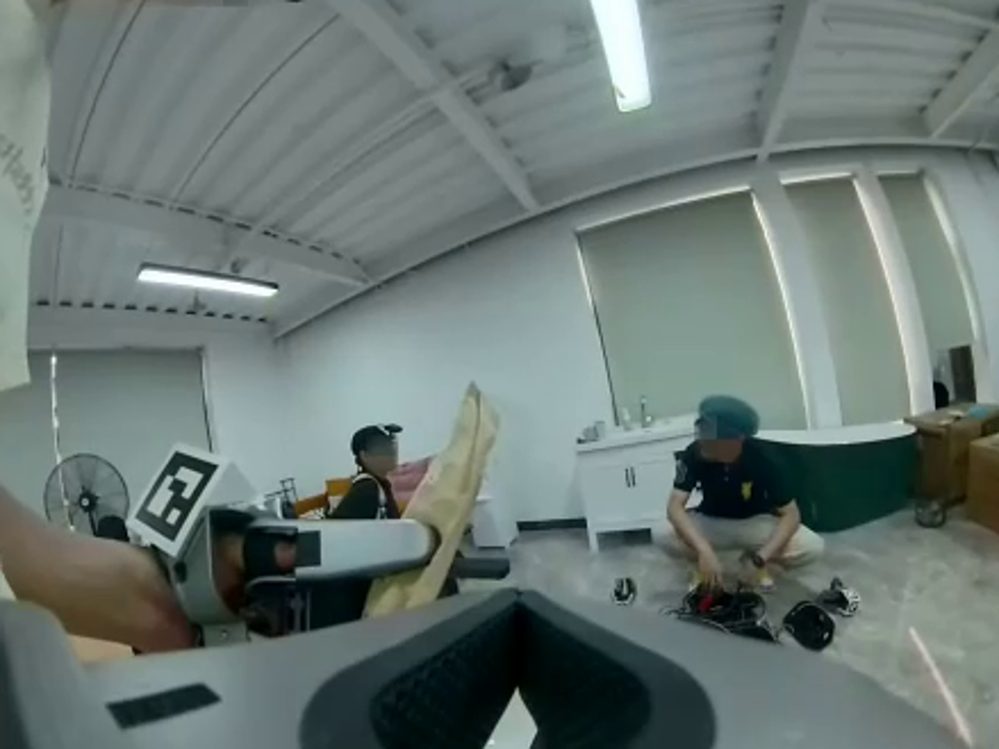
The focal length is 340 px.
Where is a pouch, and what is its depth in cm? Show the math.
Position in the image: (449, 474)
Edge pixels: (412, 498), (469, 522)
Size in pixels = sqrt((469 - 412)^2 + (522 - 498)^2) = 62 px
True size: about 3.7 cm
Depth = focal length * true size / size in pixels = 340 * 3.7 / 62 = 20.3 cm
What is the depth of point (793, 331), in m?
2.272
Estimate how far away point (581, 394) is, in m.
2.926
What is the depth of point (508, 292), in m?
3.083
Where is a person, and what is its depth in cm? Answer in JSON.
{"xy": [729, 492], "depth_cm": 137.1}
